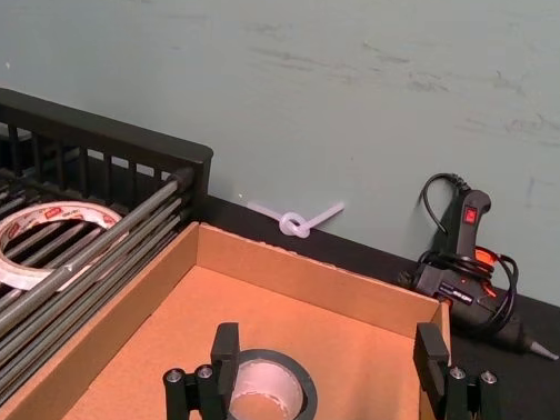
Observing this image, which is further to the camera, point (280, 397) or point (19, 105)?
point (19, 105)

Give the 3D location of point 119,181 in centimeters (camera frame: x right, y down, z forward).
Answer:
(-13.5, -2.4, 38.0)

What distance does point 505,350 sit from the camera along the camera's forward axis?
0.327 metres

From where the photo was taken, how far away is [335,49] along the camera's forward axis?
35.6 centimetres

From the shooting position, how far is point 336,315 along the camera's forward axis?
33.6 cm

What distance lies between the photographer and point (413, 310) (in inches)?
12.41

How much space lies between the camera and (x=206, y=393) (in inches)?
5.90

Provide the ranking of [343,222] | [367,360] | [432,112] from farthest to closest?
[343,222]
[432,112]
[367,360]

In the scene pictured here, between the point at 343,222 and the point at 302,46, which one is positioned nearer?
the point at 302,46

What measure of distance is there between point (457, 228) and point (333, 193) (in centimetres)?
12.0

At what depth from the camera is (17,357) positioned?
21.1cm

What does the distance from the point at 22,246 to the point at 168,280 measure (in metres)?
0.111

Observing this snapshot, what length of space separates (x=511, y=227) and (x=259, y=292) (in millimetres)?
225

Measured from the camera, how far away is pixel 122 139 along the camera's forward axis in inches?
13.56

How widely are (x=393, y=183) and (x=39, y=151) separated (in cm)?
30.6

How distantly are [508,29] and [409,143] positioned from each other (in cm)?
11.3

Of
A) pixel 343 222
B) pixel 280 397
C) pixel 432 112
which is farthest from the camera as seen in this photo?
pixel 343 222

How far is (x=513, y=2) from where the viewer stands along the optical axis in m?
0.297

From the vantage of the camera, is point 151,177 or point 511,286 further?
point 151,177

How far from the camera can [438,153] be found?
363 mm

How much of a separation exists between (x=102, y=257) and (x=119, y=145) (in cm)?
11.9

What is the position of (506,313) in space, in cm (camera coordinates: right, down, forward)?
(16.7, 7.7, 31.0)

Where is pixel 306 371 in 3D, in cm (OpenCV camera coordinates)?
(1.6, 9.6, 25.9)
